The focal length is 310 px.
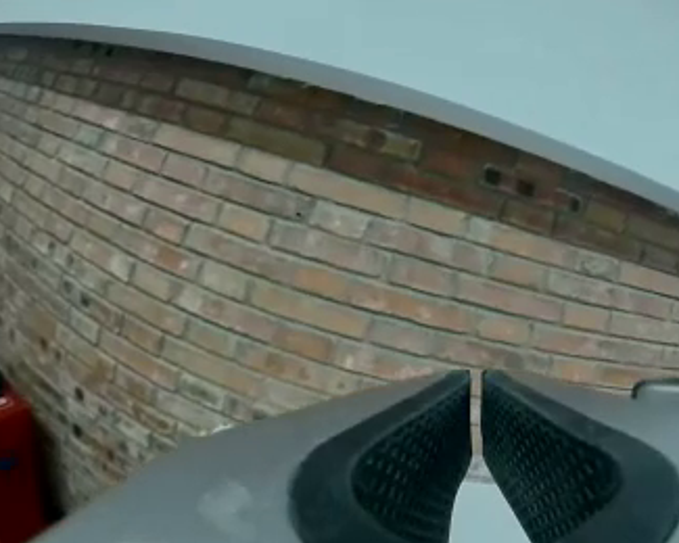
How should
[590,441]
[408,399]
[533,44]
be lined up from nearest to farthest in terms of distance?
[590,441] < [408,399] < [533,44]

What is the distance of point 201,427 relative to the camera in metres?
0.683

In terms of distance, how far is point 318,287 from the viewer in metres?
0.620

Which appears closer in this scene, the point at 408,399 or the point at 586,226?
the point at 408,399

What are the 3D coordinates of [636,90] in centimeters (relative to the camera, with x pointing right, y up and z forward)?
(52.6, 33.6, 34.4)

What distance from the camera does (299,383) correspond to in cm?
63.3

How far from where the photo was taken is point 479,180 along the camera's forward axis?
551mm

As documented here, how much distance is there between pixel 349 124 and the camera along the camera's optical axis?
60.1cm

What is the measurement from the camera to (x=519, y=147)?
1.585 feet

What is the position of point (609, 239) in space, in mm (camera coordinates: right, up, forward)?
(553, 52, 495)

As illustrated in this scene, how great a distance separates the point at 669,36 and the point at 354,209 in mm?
814

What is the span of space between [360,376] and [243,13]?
0.707m

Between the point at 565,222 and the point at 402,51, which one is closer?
the point at 402,51

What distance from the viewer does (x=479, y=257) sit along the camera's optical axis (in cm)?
55.7

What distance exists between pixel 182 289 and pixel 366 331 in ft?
1.260

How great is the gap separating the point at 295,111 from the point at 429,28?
0.315m

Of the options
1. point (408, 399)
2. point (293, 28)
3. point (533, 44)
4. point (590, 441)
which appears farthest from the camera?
point (293, 28)

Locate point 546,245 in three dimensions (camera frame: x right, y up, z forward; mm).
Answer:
(400, 42, 527)

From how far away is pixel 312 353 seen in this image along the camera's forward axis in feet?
2.053

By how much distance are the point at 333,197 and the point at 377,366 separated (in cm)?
33.0

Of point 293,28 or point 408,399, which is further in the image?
point 293,28

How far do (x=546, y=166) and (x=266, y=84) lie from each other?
62.6 cm

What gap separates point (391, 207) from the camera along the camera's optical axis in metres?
0.589
